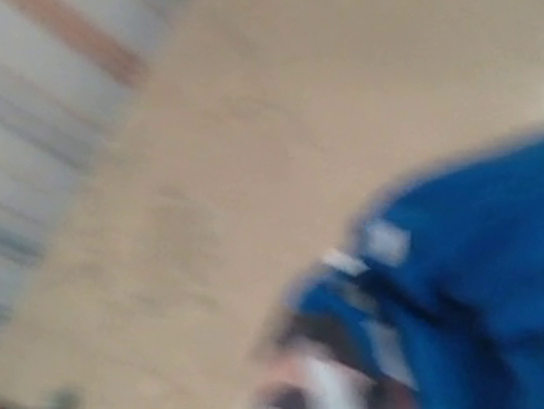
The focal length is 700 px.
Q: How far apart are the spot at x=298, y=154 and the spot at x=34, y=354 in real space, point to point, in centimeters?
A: Estimated: 30.8cm.
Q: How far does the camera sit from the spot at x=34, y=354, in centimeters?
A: Roughly 62.7cm.
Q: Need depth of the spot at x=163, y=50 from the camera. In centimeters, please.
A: Its depth is about 72.2cm.
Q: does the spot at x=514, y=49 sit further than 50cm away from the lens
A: No
